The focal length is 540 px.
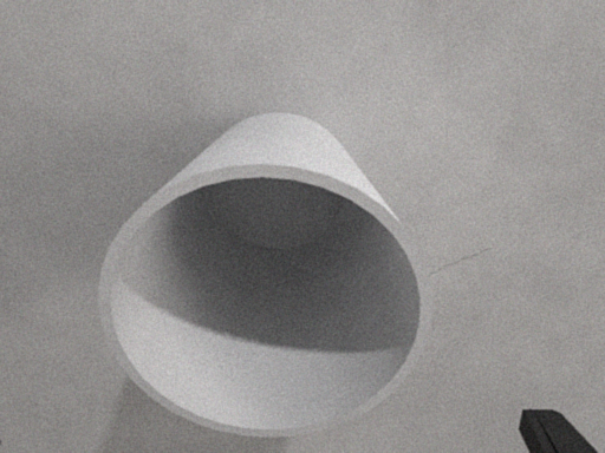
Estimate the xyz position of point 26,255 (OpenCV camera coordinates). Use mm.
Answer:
(-113, 12, 222)

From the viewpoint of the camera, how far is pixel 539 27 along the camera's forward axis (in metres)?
0.18

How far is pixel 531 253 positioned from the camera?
0.729 feet

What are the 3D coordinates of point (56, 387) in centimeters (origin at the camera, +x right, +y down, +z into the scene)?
(-11.6, 7.6, 25.5)

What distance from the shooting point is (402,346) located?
0.14 m

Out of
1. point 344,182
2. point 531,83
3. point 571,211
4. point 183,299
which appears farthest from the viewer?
point 571,211

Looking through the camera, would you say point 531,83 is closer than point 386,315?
No

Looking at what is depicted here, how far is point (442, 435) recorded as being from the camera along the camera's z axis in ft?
0.89

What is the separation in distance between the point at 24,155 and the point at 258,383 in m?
0.12

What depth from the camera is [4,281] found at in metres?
0.23

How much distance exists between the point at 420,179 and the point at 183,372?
112mm

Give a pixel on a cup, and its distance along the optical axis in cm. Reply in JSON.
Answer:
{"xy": [266, 286], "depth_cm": 19.8}

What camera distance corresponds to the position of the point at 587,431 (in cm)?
26.9

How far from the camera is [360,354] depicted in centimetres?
15.8

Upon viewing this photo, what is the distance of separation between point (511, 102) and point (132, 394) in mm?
208

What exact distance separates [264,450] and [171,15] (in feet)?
0.68

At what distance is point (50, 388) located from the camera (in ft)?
0.84

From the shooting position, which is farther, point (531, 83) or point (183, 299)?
point (531, 83)
